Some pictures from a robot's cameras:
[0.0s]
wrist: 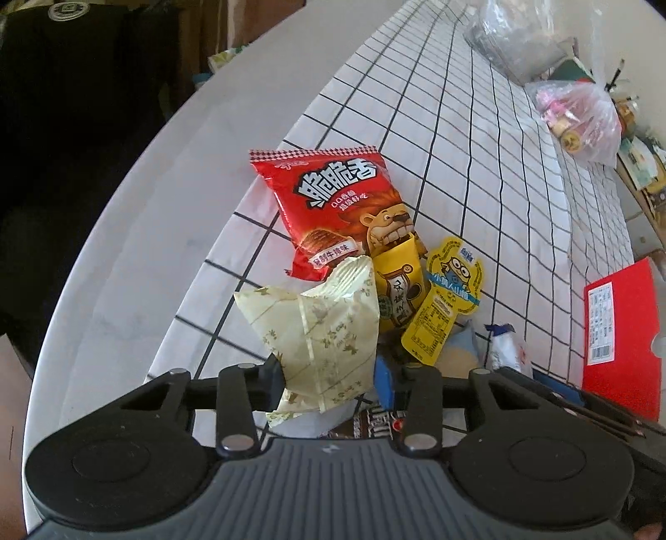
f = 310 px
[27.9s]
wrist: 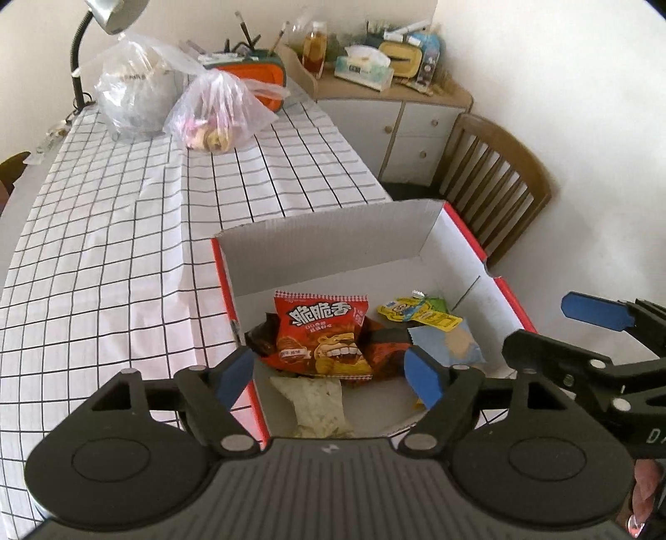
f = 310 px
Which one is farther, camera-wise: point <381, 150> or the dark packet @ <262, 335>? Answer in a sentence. Point <381, 150> is the farther one.
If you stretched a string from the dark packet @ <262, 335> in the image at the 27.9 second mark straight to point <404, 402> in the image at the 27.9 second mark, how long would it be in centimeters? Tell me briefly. Approximately 16.8 centimetres.
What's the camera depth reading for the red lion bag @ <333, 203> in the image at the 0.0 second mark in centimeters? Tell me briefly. Approximately 18.7 centimetres.
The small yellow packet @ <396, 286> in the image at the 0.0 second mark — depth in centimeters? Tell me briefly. Close to 17.2 centimetres.
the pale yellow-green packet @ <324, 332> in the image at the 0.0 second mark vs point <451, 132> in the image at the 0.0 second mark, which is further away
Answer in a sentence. Point <451, 132> in the image at the 0.0 second mark is the farther one.
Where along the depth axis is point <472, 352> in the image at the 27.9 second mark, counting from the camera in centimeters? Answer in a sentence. It's about 29.5 centimetres away.
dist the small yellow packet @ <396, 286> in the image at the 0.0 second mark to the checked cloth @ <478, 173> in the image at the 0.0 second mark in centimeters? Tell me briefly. Looks like 20.6 centimetres.
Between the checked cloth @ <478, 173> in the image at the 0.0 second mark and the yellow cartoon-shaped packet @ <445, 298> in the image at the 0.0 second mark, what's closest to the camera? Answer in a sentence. Pretty sure it's the yellow cartoon-shaped packet.
